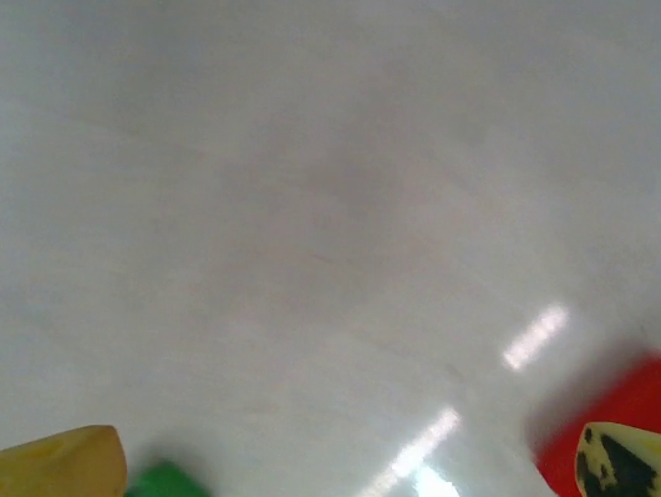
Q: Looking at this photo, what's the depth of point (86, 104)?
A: 18.9 centimeters
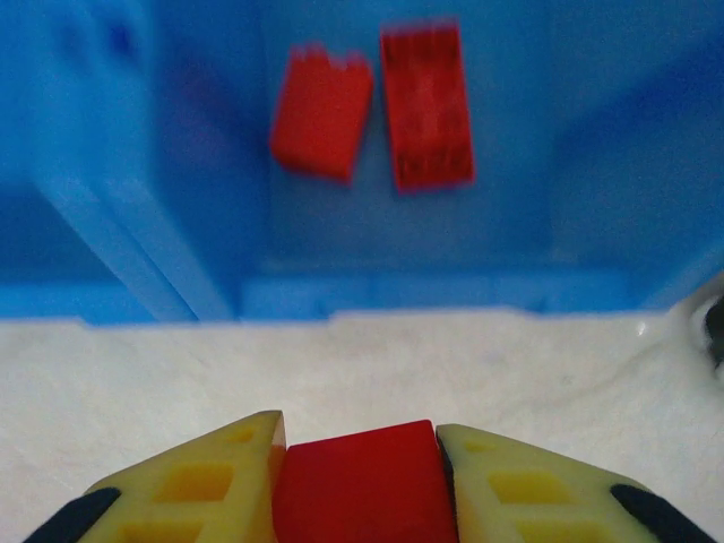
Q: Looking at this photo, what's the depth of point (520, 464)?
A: 6.9 centimeters
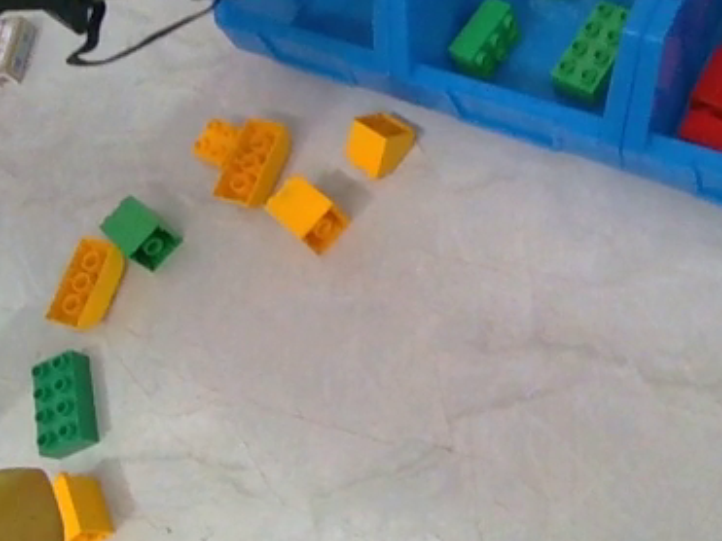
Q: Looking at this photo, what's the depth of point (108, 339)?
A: 55.5 centimeters
